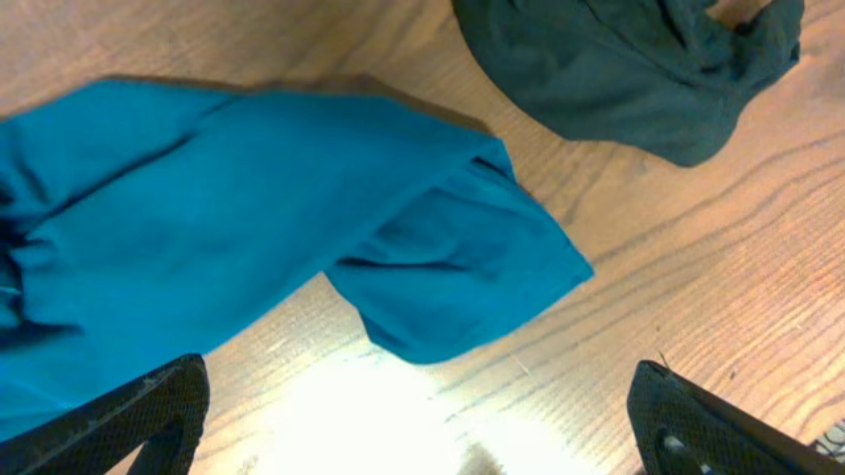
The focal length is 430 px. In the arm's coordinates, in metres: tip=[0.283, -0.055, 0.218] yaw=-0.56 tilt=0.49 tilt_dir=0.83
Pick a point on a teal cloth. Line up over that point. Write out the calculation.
Teal cloth: at (192, 195)
Going straight down, the gripper lands at: (392, 303)
Offset right in the picture ~ -0.131 m
Offset up in the picture ~ 0.070 m
Picture right, in the arm's axes = (cos(yaw), sin(yaw)) = (cos(-0.56), sin(-0.56)) = (0.847, -0.531)
Picture up, in the arm's axes = (-sin(yaw), cos(yaw)) = (0.531, 0.847)
Move = offset right * picture right + offset up * picture up = -0.131 * (0.847, -0.531) + 0.070 * (0.531, 0.847) = (-0.074, 0.129) m
Target = tip + move = (0.283, -0.055) + (-0.074, 0.129) = (0.209, 0.074) m
Distance to move = sqrt((-0.074)**2 + 0.129**2) = 0.149 m
Lined up before the move (within 0.02 m)? 0.149 >= 0.02, so no
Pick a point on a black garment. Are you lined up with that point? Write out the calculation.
Black garment: at (629, 71)
Going straight down, the gripper lands at: (392, 303)
Offset right in the picture ~ 0.173 m
Offset up in the picture ~ 0.169 m
Picture right, in the arm's axes = (cos(yaw), sin(yaw)) = (cos(-0.56), sin(-0.56)) = (0.847, -0.531)
Picture up, in the arm's axes = (-sin(yaw), cos(yaw)) = (0.531, 0.847)
Move = offset right * picture right + offset up * picture up = 0.173 * (0.847, -0.531) + 0.169 * (0.531, 0.847) = (0.236, 0.051) m
Target = tip + move = (0.283, -0.055) + (0.236, 0.051) = (0.519, -0.004) m
Distance to move = sqrt(0.236**2 + 0.051**2) = 0.241 m
Lined up (within 0.02 m)? 0.241 >= 0.02, so no
